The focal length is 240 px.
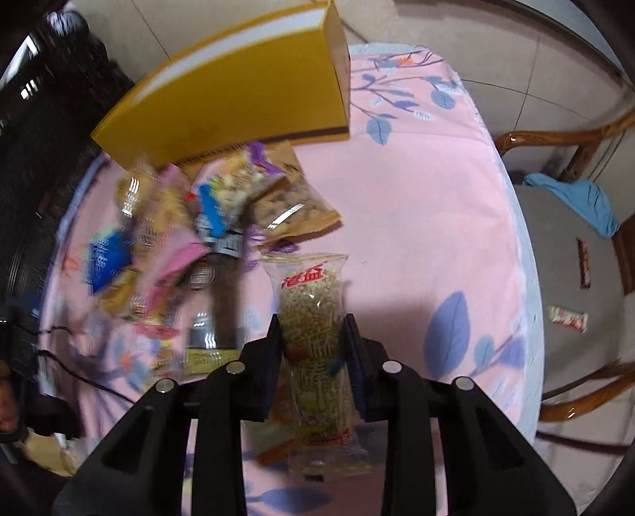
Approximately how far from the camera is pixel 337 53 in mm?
165

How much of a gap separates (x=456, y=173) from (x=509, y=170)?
62.5 centimetres

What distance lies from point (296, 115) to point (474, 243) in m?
0.18

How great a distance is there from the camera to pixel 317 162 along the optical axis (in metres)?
0.22

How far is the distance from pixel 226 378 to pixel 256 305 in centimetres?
10.8

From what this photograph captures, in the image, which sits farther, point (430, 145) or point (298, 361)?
point (430, 145)

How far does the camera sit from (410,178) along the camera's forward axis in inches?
7.31

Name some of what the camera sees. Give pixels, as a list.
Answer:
- wooden chair (574, 158)
- clear-wrapped sesame bar (318, 317)
- blue cloth (574, 198)

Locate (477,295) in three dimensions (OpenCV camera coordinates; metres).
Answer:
(0.111, 0.025, 0.139)

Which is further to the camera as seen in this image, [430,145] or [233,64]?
[430,145]

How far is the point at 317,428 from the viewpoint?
10.1 cm

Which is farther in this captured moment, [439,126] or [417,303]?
[439,126]

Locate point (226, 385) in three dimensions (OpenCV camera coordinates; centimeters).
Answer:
(-2.8, 4.0, 6.7)

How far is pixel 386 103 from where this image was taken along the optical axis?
232mm

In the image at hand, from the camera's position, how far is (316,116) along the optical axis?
0.20m

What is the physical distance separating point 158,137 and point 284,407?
11.69 inches

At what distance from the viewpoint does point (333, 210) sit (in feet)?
0.56

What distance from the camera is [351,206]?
189 millimetres
